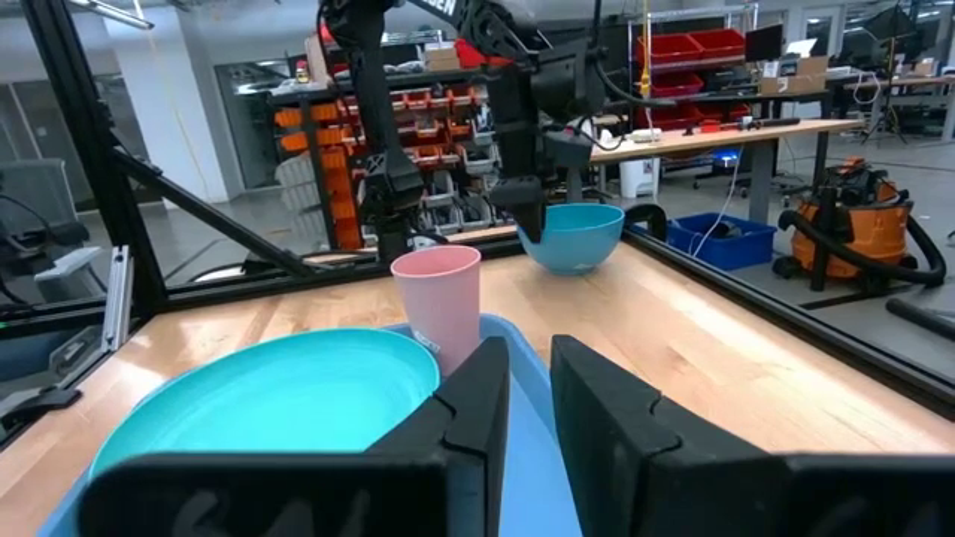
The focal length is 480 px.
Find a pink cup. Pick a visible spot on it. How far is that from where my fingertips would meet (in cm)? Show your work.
Where the fingertips would meet: pixel (526, 353), depth ~ 10.9 cm
Pink cup: pixel (429, 293), depth ~ 42.4 cm
Forward = object depth - fingertip depth = 42.4 - 10.9 = 31.5 cm
Right of the fingertips ~ -5.5 cm
Down from the fingertips ~ 0.1 cm
Straight-line distance = sqrt(forward**2 + right**2 + down**2) = sqrt(31.5**2 + (-5.5)**2 + 0.1**2) = 32.0 cm
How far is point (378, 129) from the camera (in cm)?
67.6
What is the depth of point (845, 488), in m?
0.04
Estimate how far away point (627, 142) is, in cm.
252.6
